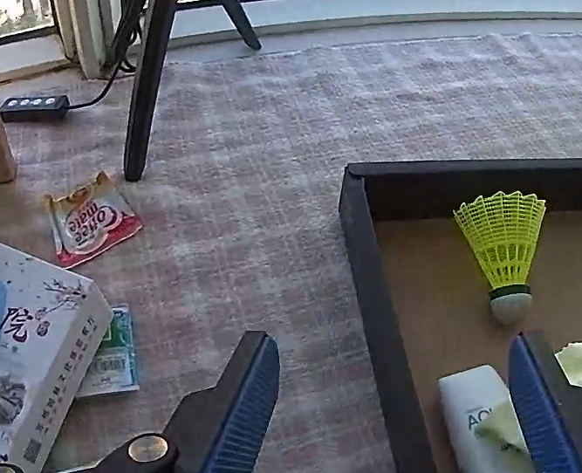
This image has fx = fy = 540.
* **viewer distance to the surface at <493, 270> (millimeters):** 321
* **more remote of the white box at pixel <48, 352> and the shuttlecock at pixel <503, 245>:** shuttlecock
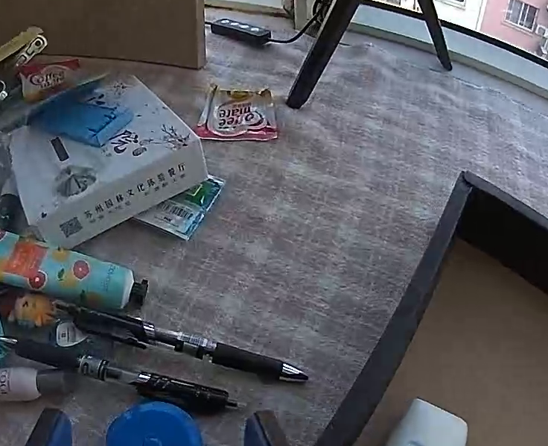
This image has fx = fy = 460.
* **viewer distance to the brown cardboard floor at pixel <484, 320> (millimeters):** 264
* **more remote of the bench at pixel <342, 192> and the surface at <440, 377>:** bench at pixel <342, 192>
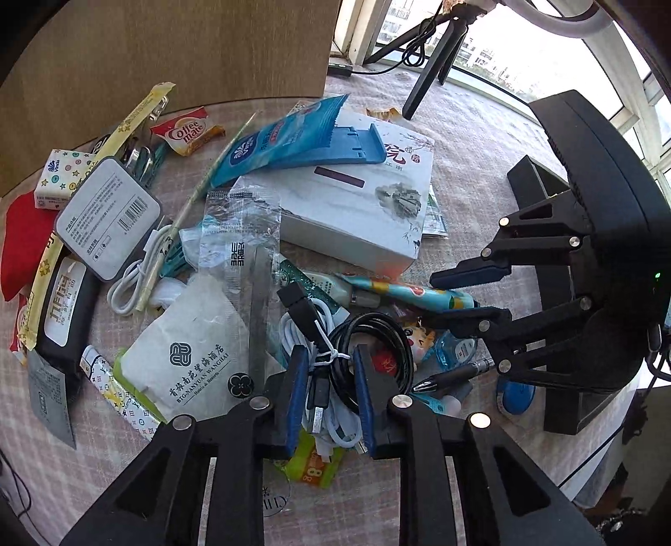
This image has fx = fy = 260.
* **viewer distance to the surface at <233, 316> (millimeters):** 124
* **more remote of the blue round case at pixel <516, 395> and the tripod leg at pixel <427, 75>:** tripod leg
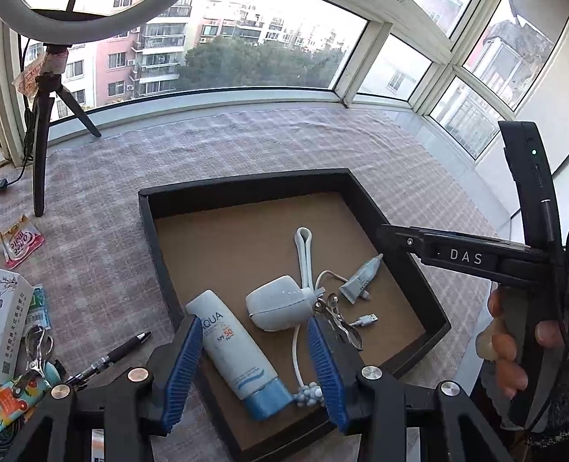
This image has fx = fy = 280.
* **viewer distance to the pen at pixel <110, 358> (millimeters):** 201
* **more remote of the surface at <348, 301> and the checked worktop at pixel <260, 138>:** checked worktop at pixel <260, 138>
